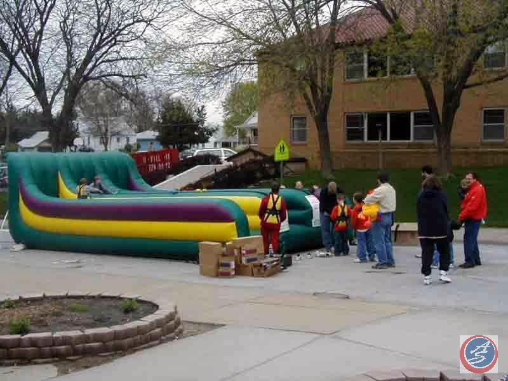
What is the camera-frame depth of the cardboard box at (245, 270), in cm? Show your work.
Opposite edges: (236, 270), (252, 270)
Actual size parallel to the image plane ≈ 30.8 cm
Size in the image = 252 - 236 = 16 px
Focal length ≈ 730 px
Distance = focal length × actual size / size in the image = 730 × 30.8 / 16 = 1405.2 cm
